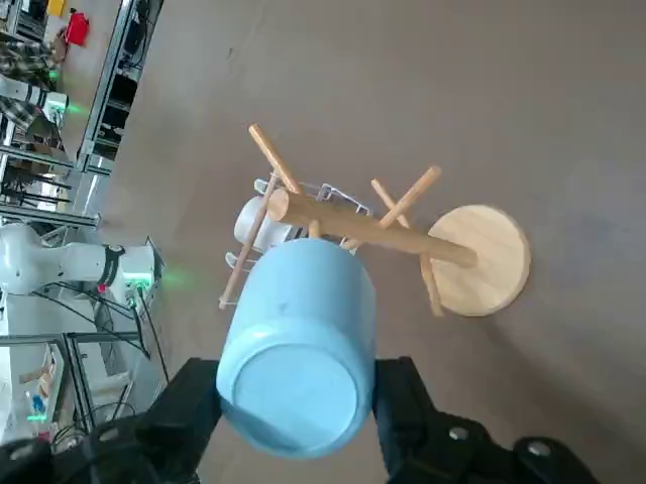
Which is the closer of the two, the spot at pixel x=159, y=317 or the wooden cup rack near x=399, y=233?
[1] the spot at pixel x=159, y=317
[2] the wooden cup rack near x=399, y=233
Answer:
[2]
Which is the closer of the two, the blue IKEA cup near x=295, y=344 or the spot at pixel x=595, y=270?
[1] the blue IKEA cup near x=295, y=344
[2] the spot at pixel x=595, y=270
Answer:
[1]
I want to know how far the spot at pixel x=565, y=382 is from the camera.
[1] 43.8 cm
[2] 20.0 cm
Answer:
[1]
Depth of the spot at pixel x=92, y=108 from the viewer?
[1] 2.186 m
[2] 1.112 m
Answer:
[1]
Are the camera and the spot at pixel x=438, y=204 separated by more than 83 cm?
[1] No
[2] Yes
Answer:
[1]
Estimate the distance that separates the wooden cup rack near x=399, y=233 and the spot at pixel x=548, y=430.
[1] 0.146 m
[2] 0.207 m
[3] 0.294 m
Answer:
[3]
